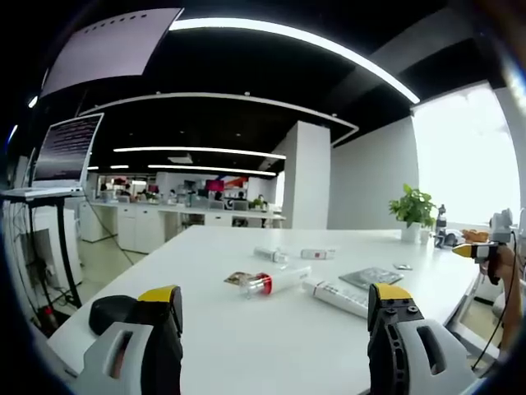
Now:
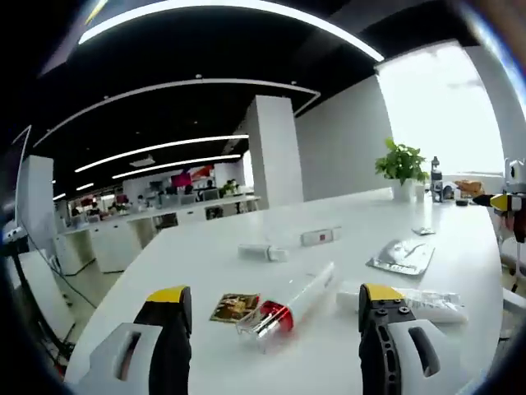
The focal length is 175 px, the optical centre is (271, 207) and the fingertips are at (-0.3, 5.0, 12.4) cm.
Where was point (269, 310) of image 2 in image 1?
[261, 276]
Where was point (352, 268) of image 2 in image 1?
[327, 276]
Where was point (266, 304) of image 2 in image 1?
[260, 273]
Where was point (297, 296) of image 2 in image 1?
[279, 274]
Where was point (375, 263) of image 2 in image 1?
[345, 278]
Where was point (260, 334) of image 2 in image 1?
[251, 286]
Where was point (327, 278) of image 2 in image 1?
[303, 273]
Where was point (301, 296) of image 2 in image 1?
[281, 277]
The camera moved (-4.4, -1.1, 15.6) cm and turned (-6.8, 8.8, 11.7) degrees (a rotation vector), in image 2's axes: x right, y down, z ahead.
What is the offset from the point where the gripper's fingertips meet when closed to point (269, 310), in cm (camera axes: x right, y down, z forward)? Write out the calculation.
Same point in image 1: (261, 276)
Lens distortion: too large to triangulate
Estimated depth ~ 16.8 cm
Right of the camera ~ -0.2 cm
Down from the camera ~ 11.3 cm
Offset = (right, down, depth) - fingertips = (-0.2, 11.3, 16.8) - (-0.3, 5.0, 12.4) = (0.1, 6.3, 4.4) cm
Between the fingers? no
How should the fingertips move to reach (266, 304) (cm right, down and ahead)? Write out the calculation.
Same point in image 1: (260, 273)
Lens distortion: too large to triangulate
Estimated depth ~ 17.9 cm
Right of the camera ~ -0.5 cm
Down from the camera ~ 11.1 cm
Offset = (right, down, depth) - fingertips = (-0.5, 11.1, 17.9) - (-0.3, 5.0, 12.4) = (-0.2, 6.1, 5.5) cm
Between the fingers? no
